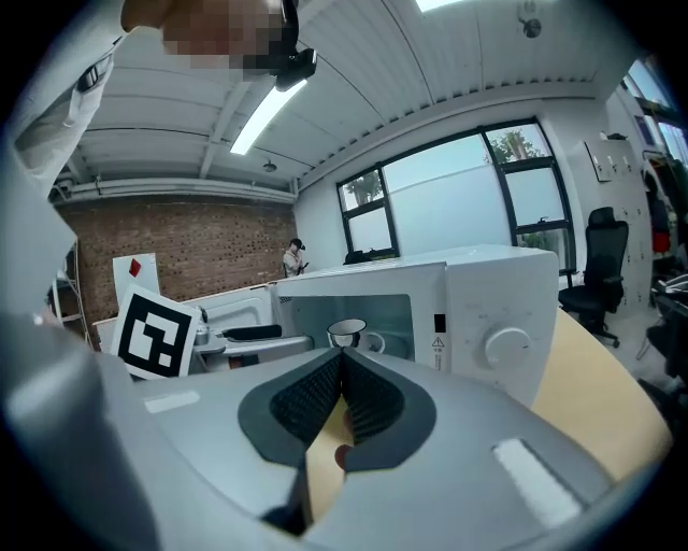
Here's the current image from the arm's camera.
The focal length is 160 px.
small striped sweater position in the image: Not visible.
